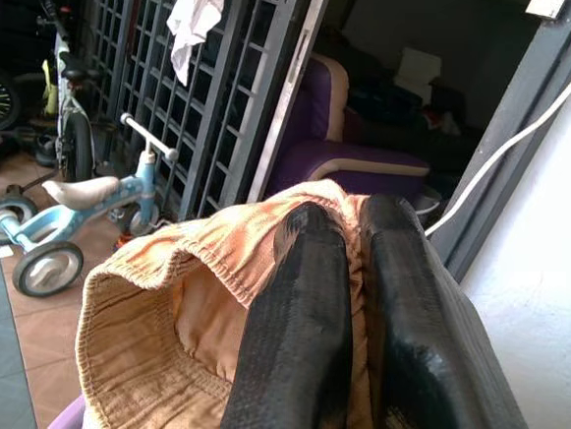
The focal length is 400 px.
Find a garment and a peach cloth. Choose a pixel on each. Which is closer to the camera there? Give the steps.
Garment: at (198, 10), depth ≈ 112.0 cm
Peach cloth: at (167, 303), depth ≈ 12.6 cm
Compare the depths: 12.6 < 112.0
Closer: peach cloth
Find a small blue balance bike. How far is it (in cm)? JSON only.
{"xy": [51, 264], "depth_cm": 111.6}
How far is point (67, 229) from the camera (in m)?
1.206
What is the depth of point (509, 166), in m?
0.706
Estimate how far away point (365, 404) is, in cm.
6.9
